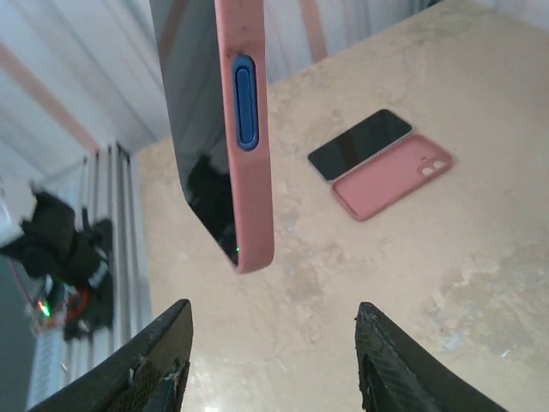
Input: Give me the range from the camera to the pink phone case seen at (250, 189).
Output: 87 millimeters
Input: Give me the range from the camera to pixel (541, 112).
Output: 439 millimeters
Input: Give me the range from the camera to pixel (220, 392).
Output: 356 millimeters
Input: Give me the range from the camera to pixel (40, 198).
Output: 415 millimeters
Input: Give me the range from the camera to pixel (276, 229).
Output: 458 millimeters
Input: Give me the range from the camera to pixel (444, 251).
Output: 371 millimeters
